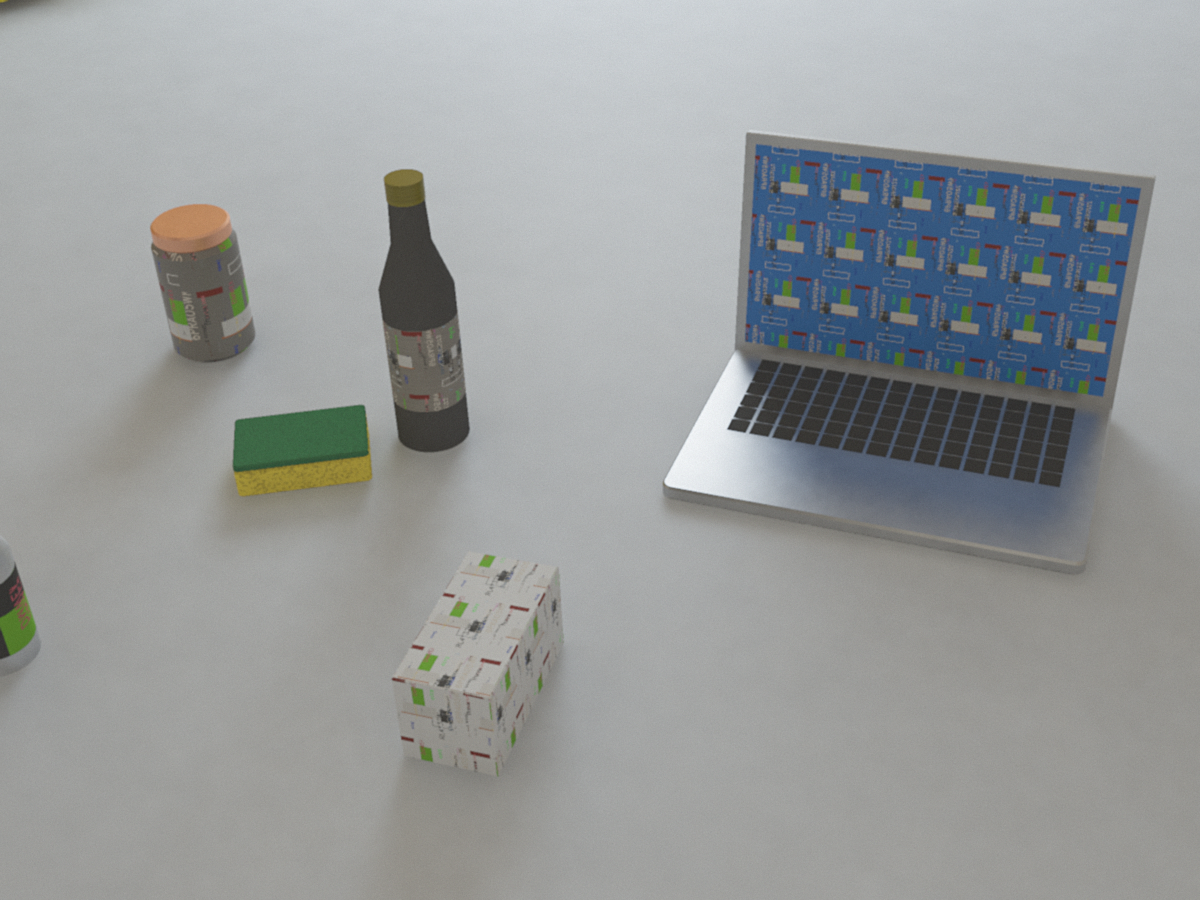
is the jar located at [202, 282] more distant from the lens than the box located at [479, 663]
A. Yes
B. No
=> A
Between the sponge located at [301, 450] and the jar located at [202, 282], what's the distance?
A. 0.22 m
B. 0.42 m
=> A
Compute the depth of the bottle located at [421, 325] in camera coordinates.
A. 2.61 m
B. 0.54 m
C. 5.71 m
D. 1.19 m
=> D
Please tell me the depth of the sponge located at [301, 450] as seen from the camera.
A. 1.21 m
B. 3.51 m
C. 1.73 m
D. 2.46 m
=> A
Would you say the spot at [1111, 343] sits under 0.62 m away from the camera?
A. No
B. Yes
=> A
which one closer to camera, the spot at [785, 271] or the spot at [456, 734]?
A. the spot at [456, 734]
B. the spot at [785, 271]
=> A
